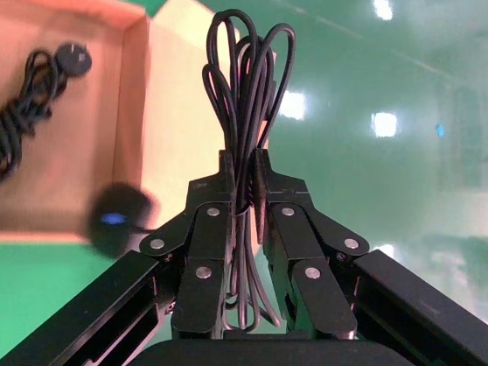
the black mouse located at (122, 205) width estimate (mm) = 61
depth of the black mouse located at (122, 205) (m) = 0.428
